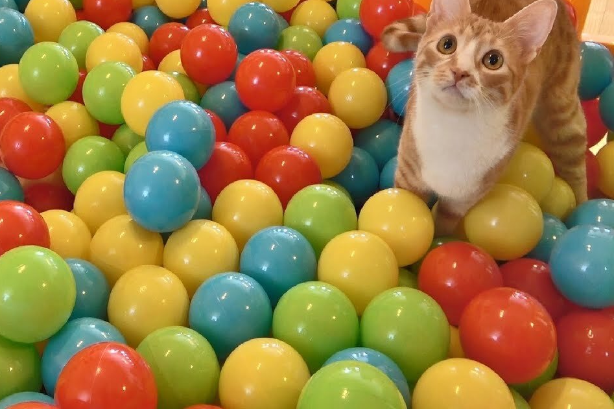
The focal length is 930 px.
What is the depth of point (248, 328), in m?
0.761
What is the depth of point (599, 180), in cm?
98.5
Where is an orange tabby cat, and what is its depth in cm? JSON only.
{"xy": [486, 90], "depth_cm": 75.0}
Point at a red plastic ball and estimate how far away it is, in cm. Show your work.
Location: (509, 334)
Endpoints: (469, 303), (549, 364)
Size in the image = √((549 − 469)² + (364 − 303)²) = 101 px
Real size ≈ 7.7 cm
Depth = focal length × real size ÷ size in the image = 930 × 7.7 ÷ 101 = 70.9 cm
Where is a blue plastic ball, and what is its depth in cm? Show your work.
Location: (230, 311)
Endpoints: (190, 323), (270, 299)
Size in the image = √((270 − 190)² + (323 − 299)²) = 84 px
Real size ≈ 6.9 cm
Depth = focal length × real size ÷ size in the image = 930 × 6.9 ÷ 84 = 76.4 cm
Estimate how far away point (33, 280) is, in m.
0.705
